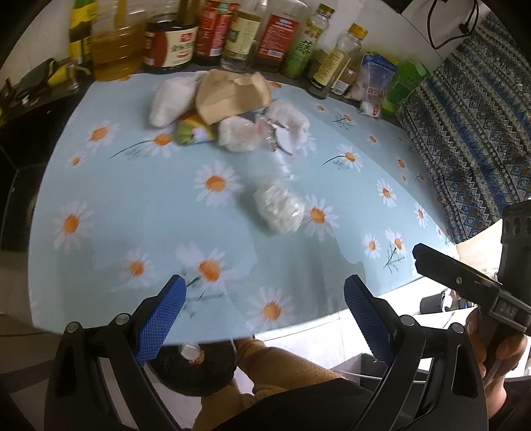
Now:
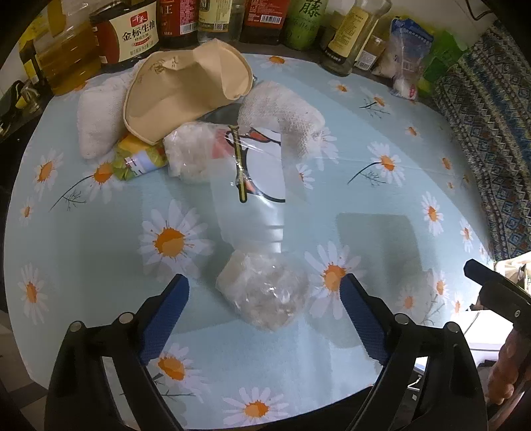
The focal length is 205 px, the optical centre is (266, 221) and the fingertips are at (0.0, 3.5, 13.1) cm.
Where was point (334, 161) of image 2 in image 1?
[313, 152]
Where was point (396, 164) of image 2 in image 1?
[357, 158]
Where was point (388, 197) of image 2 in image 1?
[350, 177]
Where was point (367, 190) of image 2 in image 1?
[335, 171]
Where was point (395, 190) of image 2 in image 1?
[356, 174]
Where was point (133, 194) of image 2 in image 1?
[189, 154]
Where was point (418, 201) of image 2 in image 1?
[374, 183]
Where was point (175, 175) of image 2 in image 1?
[223, 144]
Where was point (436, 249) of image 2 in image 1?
[391, 216]
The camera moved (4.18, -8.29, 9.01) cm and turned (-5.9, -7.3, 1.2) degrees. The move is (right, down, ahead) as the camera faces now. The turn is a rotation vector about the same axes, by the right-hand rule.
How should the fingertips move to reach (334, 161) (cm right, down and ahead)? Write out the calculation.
Match in image 1: (313, 152)
Lens distortion: too large to triangulate
Estimated depth: about 19.2 cm
Right of the camera: about 6.8 cm
Down from the camera: about -6.0 cm
Offset = (right, down, depth) - fingertips = (6.8, -6.0, 19.2) - (0.0, 3.5, 13.1) = (6.8, -9.5, 6.1) cm
Between the fingers? no
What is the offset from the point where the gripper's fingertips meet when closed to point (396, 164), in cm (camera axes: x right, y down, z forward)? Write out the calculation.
Match in image 1: (357, 158)
Lens distortion: significant, but it mostly cancels in the depth
Corrected for the turn = (357, 158) rotated by (5.9, 7.3, -1.2) degrees = (393, 126)
Parallax in y = 126 - 164 = -38 px
Pixels from centre = 126 - 221 = -95 px
Depth = (focal length * move down - pixels from centre * move ahead) / parallax = (205 * (-8.29) - (-95) * 9.01) / (-38) = (-1699.45 - (-855.95)) / (-38) = -843.5 / (-38) = 22.2 cm
Right of the camera: about 17.0 cm
Down from the camera: about -7.4 cm
Offset = (right, down, depth) - fingertips = (17.0, -7.4, 22.2) - (0.0, 3.5, 13.1) = (17.0, -10.9, 9.1) cm
Between the fingers? no
